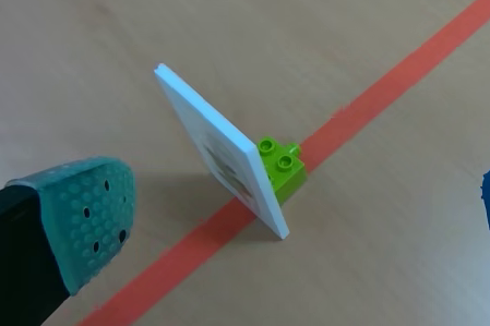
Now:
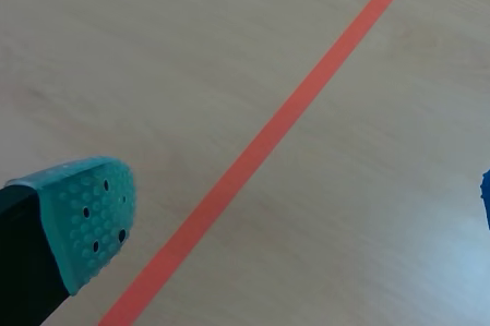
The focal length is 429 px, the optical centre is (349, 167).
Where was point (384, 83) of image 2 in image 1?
out of view
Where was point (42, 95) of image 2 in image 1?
[109, 14]
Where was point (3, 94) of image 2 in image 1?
[71, 6]
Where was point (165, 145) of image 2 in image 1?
[230, 99]
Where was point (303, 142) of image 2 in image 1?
[398, 130]
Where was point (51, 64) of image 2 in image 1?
out of view
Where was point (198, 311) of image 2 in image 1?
[224, 317]
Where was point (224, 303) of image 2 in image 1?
[258, 316]
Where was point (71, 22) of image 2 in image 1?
out of view
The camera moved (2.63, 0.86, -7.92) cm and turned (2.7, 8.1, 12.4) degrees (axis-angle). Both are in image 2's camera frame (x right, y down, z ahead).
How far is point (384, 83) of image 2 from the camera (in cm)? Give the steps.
Match in image 1: out of view, so can't triangulate
Estimated depth ~ 39.4 cm
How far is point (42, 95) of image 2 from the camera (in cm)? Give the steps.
Match in image 1: (109, 14)
Lens distortion: too large to triangulate
Estimated depth ~ 39.2 cm
